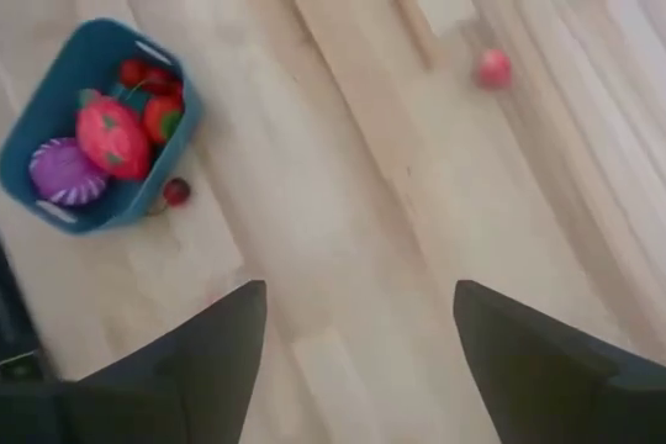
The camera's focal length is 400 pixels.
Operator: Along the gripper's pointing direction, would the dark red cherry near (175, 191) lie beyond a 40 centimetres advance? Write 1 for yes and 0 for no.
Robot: 0
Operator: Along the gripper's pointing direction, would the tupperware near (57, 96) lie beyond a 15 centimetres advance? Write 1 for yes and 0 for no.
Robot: 1
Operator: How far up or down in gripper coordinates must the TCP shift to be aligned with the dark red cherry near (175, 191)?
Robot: 3.6 centimetres down
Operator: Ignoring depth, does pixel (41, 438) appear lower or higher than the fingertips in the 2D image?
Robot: lower
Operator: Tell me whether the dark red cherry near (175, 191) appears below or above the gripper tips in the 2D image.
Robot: above
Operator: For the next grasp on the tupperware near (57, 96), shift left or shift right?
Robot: left
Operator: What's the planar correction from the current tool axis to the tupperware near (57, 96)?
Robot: 22.8 centimetres left; 4.0 centimetres up
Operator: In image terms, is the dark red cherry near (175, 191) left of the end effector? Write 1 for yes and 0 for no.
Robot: 1
